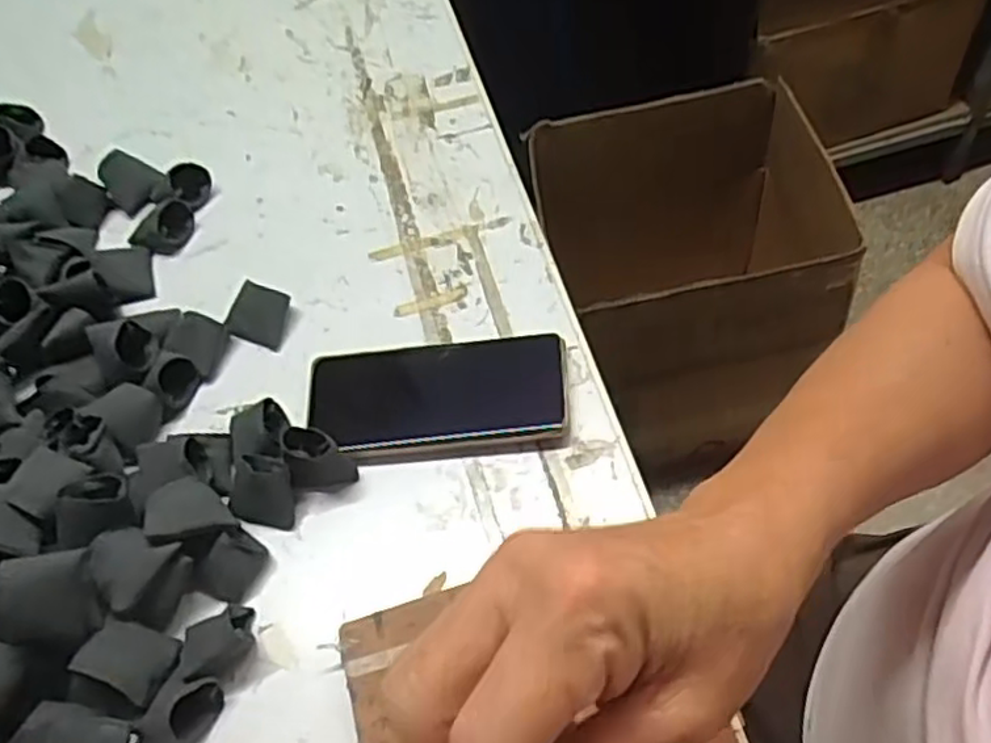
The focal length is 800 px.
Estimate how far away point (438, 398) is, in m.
0.49
